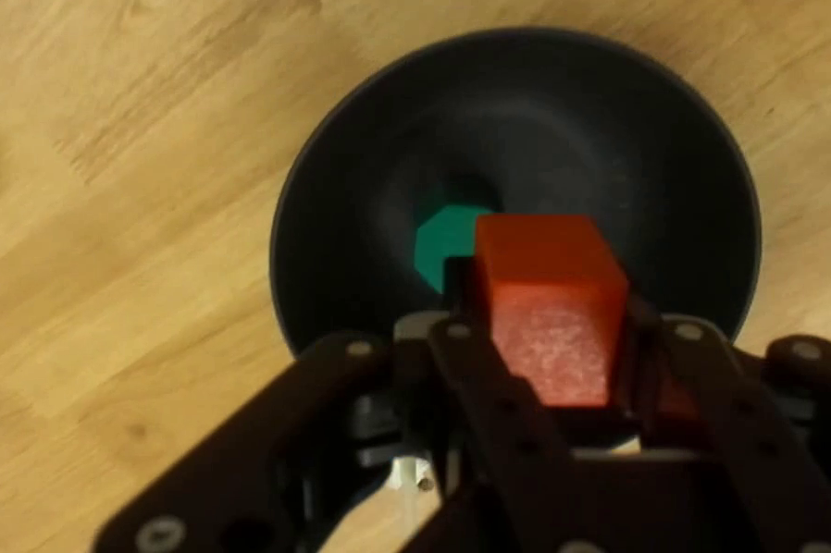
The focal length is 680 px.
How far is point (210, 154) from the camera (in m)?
0.292
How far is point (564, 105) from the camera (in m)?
0.274
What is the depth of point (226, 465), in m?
0.091
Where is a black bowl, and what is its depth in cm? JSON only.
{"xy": [521, 119], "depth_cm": 28.0}
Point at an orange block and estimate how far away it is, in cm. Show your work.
Location: (550, 272)
Opposite edges: (487, 309), (623, 312)
Size in the image = sqrt((623 - 487)^2 + (312 - 309)^2) = 136 px
Real size ≈ 2.9 cm
Depth = focal length * real size / size in the image = 680 * 2.9 / 136 = 14.5 cm
